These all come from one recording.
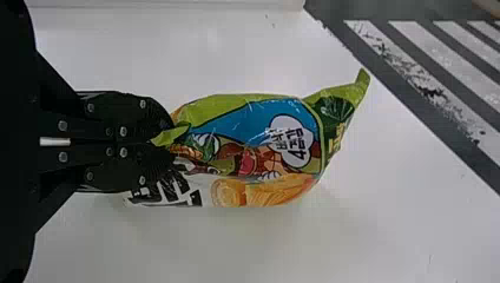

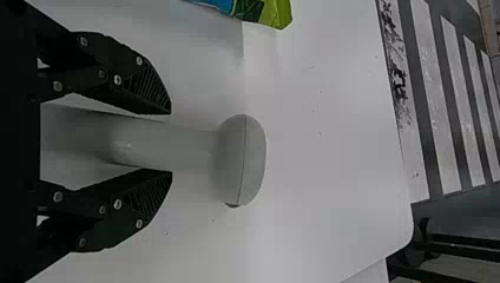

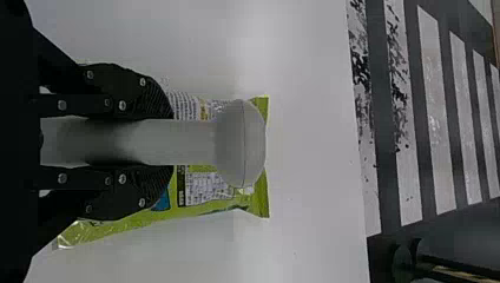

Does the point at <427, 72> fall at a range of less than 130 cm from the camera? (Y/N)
N
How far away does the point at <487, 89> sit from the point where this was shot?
412.6 cm
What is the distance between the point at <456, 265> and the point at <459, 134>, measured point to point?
181.6 cm
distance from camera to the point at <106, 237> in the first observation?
23.5 cm
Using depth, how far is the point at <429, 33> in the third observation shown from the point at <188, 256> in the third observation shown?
360.4 cm
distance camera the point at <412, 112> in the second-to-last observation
232.7 cm
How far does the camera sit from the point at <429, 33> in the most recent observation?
291.0 cm
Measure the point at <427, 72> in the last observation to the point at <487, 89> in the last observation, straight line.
233.7 cm
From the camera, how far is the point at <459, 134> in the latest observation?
314.8 cm
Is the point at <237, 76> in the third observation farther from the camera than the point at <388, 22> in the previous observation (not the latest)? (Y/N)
N
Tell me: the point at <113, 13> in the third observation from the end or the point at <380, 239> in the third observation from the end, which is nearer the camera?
the point at <380, 239> in the third observation from the end
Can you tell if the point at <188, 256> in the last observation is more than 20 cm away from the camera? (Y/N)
Y
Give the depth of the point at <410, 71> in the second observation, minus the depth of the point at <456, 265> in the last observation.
43.9 cm
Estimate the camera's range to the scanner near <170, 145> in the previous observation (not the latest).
16.3 cm
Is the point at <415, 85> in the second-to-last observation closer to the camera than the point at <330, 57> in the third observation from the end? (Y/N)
N
